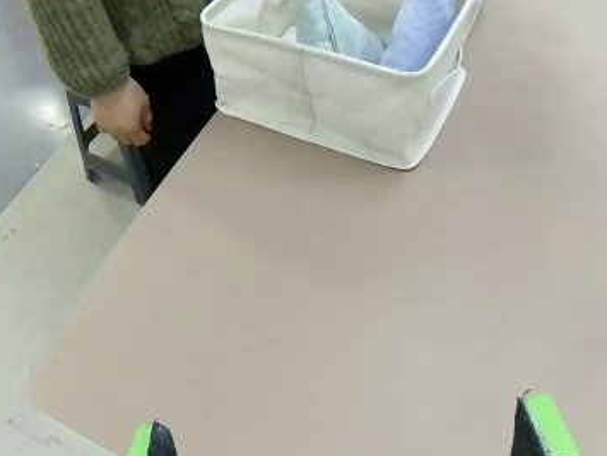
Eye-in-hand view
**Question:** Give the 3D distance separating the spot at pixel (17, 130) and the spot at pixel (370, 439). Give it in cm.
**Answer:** 202.7

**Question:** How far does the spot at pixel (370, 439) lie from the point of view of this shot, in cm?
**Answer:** 53.1

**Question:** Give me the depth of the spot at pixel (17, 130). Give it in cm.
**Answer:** 212.5

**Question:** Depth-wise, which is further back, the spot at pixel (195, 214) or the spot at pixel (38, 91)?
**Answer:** spot at pixel (38, 91)

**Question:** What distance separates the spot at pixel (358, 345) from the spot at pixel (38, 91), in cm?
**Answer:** 210.5

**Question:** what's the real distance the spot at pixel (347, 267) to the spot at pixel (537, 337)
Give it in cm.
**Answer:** 20.8

